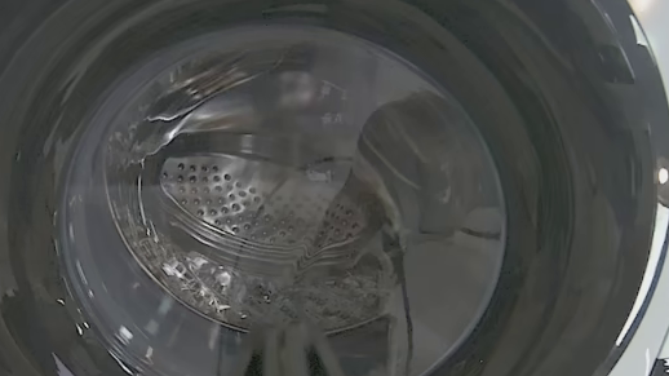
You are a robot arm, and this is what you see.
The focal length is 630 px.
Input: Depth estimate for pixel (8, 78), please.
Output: 376 mm
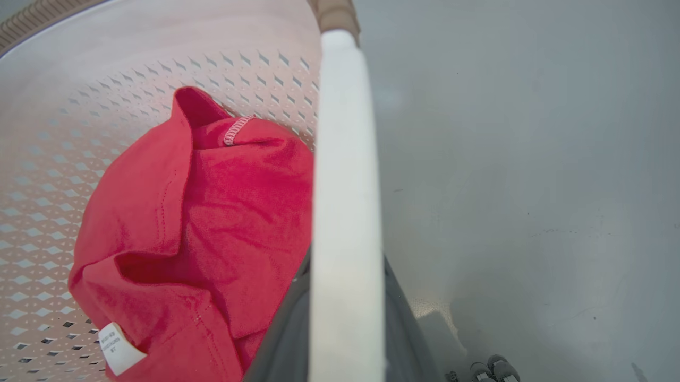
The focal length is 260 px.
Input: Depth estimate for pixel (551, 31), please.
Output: 301 mm
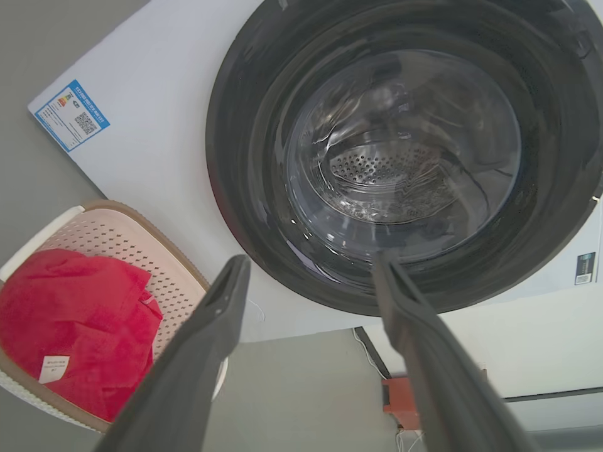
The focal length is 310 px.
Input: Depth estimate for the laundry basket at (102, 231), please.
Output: 461 mm
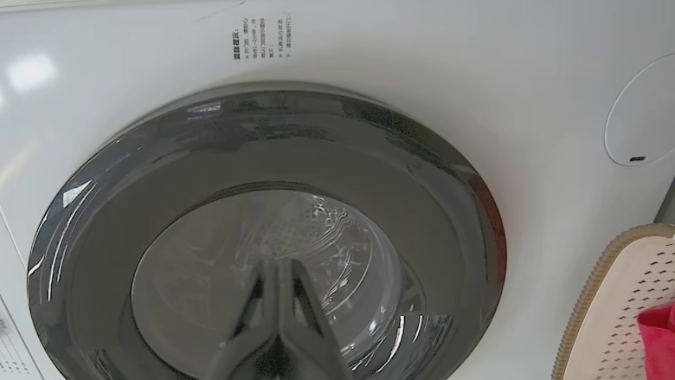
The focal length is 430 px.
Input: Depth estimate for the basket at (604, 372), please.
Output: 517 mm
